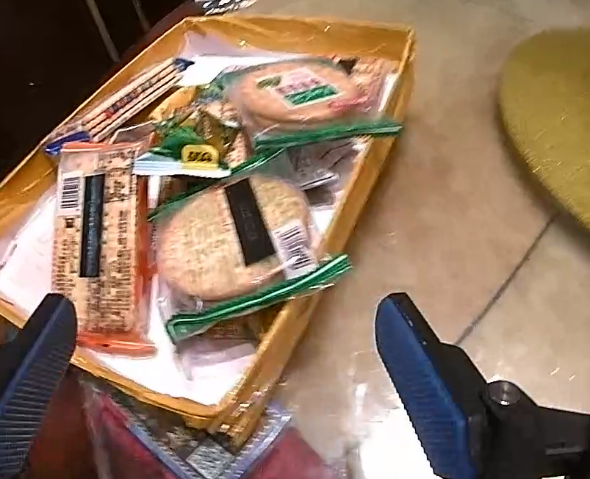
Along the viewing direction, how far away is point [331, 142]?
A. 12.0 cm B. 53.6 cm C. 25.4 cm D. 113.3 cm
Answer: C
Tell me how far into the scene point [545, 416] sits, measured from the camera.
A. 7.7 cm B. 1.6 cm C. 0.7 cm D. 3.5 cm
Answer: A
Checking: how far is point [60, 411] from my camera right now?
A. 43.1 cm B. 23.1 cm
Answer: B
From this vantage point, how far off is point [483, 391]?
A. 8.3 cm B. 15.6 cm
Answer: A
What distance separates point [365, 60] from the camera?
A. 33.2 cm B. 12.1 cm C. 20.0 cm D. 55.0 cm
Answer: A
